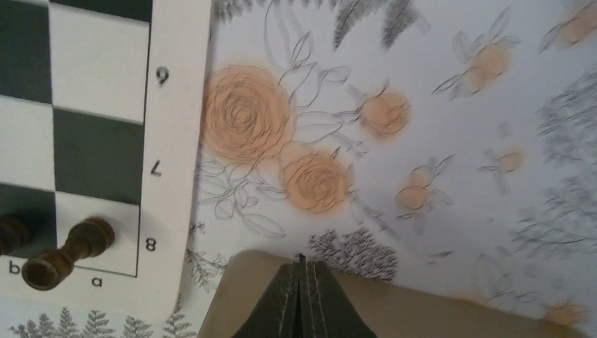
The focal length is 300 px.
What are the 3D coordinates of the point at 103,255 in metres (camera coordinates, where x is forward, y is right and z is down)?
(0.139, -0.091, 0.039)

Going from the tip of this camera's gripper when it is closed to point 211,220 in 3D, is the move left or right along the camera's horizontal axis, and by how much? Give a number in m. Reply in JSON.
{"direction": "left", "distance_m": 0.041}

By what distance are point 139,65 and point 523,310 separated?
0.674 feet

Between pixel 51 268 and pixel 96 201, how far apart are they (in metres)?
0.033

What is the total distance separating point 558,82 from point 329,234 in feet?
0.360

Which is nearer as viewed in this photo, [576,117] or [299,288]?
[299,288]

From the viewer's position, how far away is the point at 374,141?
124mm

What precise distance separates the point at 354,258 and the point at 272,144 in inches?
2.54

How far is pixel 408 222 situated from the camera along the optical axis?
0.440 ft

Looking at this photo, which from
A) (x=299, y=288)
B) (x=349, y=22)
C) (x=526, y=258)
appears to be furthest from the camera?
(x=526, y=258)

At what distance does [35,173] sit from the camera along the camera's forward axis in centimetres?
12.8

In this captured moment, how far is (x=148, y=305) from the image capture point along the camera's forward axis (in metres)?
0.146

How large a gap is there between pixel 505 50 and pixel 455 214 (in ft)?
0.224

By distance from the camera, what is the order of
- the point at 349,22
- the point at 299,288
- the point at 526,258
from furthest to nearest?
1. the point at 526,258
2. the point at 349,22
3. the point at 299,288

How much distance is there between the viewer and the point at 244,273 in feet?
0.398

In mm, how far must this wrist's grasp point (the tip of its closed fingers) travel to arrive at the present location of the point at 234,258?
51

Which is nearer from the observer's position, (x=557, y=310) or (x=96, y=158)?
(x=96, y=158)

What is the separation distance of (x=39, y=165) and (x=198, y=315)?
0.321 ft

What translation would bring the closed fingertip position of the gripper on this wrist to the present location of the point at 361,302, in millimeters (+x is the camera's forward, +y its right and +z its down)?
(31, 24, 21)

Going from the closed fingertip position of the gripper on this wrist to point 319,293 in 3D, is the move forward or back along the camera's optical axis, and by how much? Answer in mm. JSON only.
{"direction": "back", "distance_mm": 24}

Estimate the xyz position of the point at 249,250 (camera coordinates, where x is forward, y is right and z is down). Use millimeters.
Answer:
(138, -23, 36)

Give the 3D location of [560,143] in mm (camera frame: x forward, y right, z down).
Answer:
(123, 107, -12)

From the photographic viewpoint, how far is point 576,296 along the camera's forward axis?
0.144 meters

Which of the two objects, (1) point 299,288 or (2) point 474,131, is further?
(2) point 474,131

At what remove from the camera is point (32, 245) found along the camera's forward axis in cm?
13.7

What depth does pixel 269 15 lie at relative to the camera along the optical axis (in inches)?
4.36

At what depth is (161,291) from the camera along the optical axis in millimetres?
144
